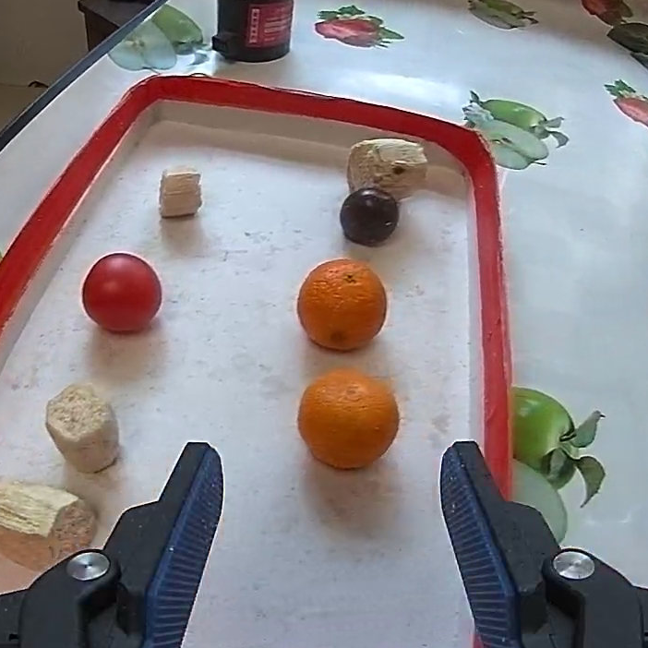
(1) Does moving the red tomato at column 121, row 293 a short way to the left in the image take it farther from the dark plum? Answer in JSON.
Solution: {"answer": "yes"}
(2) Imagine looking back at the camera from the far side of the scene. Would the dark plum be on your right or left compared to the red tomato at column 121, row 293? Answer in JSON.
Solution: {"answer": "left"}
